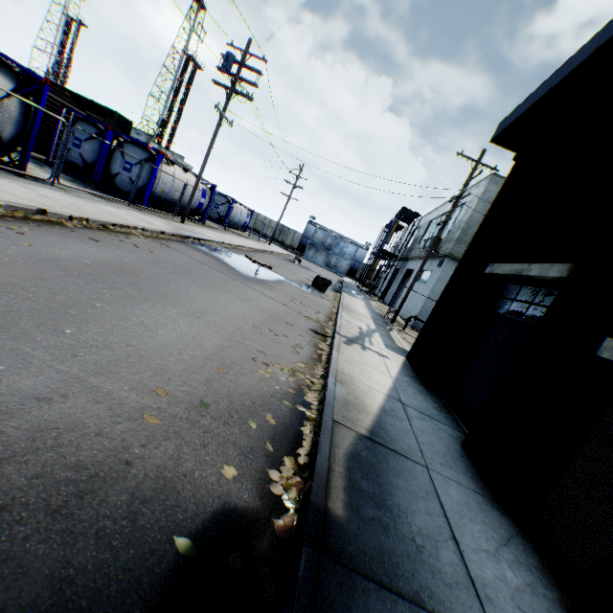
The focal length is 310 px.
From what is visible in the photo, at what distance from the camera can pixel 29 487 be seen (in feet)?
6.26

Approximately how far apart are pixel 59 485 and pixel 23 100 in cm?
1164

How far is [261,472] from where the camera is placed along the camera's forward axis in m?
2.87

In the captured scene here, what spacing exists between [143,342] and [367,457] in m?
3.18

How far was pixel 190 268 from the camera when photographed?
29.8ft

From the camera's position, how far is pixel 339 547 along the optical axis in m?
2.25

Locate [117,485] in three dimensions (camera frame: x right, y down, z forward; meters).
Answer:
(-1.33, 1.26, 2.16)

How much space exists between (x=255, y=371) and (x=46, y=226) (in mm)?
6079

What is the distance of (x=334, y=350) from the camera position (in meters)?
7.06

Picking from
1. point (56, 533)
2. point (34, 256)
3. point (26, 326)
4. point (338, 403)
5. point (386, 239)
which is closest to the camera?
point (56, 533)

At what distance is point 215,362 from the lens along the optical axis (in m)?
4.44

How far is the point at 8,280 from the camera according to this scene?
404 cm

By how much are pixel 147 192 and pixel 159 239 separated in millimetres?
6860

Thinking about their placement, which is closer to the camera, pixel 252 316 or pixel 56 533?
pixel 56 533

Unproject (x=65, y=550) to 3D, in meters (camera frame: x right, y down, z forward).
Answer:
(-1.34, 1.35, 1.70)

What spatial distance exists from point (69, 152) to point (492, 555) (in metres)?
22.4

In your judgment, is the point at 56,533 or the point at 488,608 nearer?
the point at 56,533

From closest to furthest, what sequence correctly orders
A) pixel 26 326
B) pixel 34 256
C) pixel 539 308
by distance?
pixel 26 326
pixel 34 256
pixel 539 308

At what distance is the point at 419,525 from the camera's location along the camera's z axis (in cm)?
284

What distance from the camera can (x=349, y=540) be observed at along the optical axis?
92.1 inches

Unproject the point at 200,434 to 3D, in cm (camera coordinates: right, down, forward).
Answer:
(-103, 124, 298)

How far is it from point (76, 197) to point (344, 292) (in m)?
16.0

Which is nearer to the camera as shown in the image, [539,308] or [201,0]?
[539,308]
